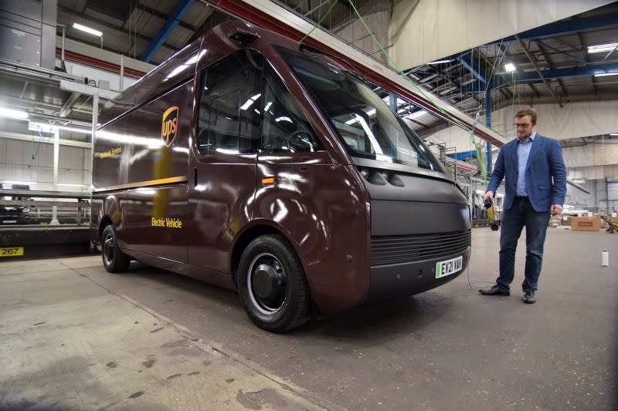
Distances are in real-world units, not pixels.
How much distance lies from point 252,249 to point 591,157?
108 ft

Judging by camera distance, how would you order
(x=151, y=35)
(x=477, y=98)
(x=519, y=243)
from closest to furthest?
(x=519, y=243)
(x=151, y=35)
(x=477, y=98)

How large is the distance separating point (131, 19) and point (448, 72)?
13.1 m

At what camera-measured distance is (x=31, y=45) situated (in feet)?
15.5

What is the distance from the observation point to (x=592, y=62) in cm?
1278

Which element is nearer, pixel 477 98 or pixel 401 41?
pixel 401 41

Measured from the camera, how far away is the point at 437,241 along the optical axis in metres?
1.94

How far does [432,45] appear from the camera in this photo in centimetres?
602

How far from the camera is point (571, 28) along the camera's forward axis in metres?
9.97

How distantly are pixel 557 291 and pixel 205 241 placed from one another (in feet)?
10.7

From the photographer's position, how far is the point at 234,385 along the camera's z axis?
1340mm

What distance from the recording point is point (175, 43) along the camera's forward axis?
12656mm

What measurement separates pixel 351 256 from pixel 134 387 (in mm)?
1105

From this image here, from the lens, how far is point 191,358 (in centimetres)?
158

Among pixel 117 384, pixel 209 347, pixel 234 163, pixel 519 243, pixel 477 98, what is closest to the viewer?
pixel 117 384

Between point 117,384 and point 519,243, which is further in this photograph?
point 519,243

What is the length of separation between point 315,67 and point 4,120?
49.6 feet

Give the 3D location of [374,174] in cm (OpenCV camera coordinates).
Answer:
(35, -17, 169)

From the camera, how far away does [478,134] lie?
41.5ft

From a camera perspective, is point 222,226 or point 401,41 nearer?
point 222,226

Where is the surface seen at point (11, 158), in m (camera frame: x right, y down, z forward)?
(-16.52, -2.62, 17.47)

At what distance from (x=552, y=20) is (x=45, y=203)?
8328 mm

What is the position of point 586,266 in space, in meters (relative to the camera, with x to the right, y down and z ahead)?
(3.92, 0.86, 4.44)
